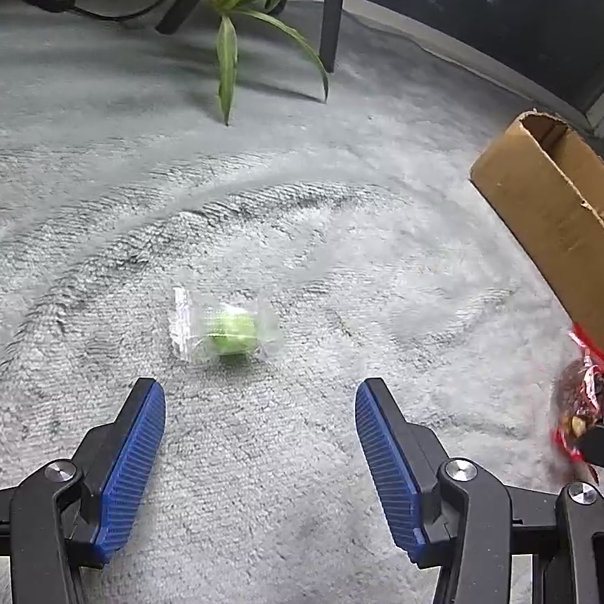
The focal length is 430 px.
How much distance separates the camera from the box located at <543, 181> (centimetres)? 22.7
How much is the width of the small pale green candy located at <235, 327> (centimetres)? 1.6
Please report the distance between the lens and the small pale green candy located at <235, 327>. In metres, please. 0.142
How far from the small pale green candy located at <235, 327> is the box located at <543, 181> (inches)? 8.6
